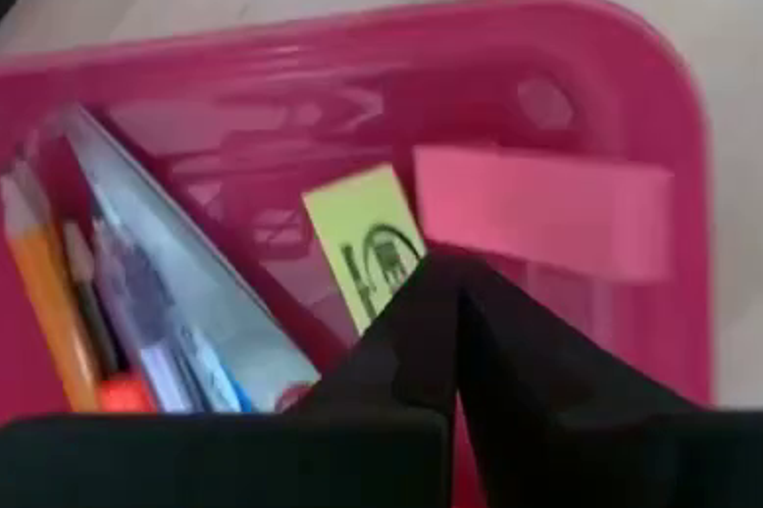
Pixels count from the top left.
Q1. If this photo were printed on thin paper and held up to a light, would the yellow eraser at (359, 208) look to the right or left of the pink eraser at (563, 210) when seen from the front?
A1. Left.

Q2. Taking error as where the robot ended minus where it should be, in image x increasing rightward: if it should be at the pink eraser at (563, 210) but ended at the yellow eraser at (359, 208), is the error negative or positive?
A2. Negative.

